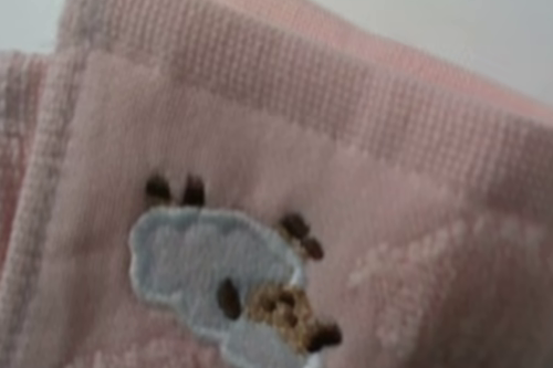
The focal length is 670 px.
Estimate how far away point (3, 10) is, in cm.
18.5
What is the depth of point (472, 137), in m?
0.112
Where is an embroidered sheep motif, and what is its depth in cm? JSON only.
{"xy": [237, 298], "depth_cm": 12.4}
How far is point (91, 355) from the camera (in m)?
0.126
